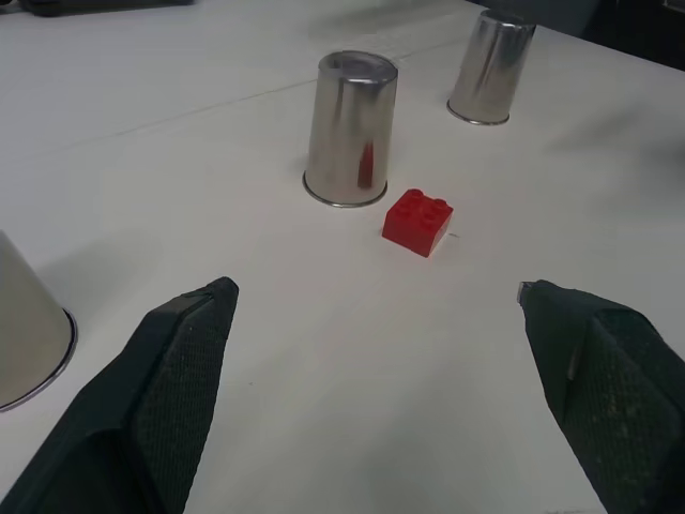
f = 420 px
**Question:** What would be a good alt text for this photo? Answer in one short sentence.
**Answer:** A robot gripper's two dark fingers reach over a white table holding shiny metal cups and a red toy brick.

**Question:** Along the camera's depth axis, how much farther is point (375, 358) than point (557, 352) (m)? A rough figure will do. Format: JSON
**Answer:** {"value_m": 0.11}

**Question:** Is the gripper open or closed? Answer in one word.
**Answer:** Open

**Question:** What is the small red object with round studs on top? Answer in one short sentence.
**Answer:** It is a toy building brick.

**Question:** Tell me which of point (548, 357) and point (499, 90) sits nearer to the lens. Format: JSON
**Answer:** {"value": "point (548, 357)"}

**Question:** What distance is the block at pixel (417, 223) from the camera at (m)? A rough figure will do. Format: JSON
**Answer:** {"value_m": 0.24}

